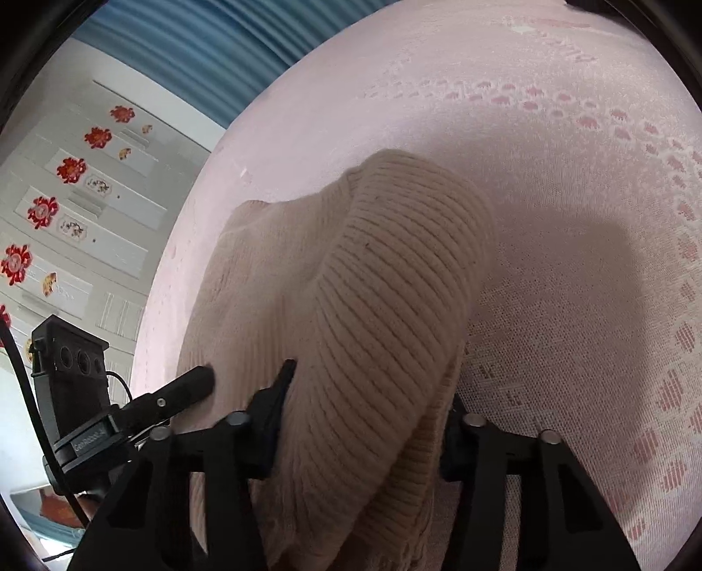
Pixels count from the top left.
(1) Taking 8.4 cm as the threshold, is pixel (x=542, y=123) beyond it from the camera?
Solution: yes
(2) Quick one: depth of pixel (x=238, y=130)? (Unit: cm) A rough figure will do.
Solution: 82 cm
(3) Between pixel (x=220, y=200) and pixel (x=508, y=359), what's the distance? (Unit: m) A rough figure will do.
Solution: 0.54 m
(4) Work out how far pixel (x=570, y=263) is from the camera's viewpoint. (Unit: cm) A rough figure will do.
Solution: 9 cm
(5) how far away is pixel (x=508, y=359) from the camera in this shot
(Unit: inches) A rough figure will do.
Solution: 4 in
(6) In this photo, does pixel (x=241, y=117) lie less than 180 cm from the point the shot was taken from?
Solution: yes
